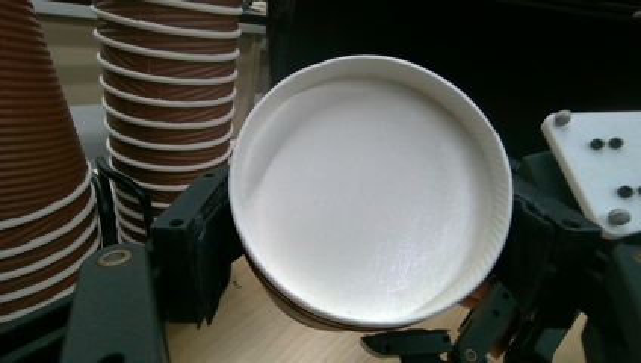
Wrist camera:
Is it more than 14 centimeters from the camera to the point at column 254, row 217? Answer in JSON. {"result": false}
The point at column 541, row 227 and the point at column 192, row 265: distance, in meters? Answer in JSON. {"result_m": 0.081}
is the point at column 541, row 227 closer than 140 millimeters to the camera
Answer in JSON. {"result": true}
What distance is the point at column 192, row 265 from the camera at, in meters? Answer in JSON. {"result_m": 0.074}
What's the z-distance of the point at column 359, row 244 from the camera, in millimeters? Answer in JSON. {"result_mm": 88}
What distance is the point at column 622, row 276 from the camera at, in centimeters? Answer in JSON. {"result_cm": 6.0}
